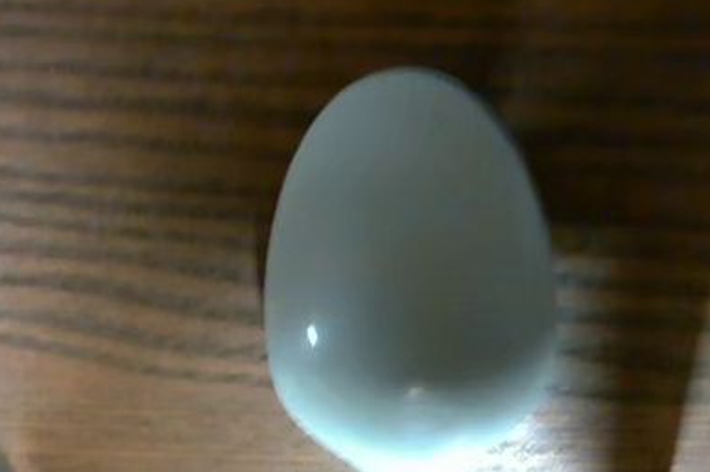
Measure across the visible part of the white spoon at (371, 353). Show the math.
Real size ~ 3.3 cm
Endpoints: (268, 353), (552, 353)
Size in the image = 552 - 268 = 284 px
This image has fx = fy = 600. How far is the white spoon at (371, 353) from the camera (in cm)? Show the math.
Depth = focal length * real size / size in the image = 600 * 3.3 / 284 = 7.0 cm
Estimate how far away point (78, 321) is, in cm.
7.8
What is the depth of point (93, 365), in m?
0.082
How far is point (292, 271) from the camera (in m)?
0.066
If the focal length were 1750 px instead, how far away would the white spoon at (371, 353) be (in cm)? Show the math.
Depth = focal length * real size / size in the image = 1750 * 3.3 / 284 = 20.3 cm
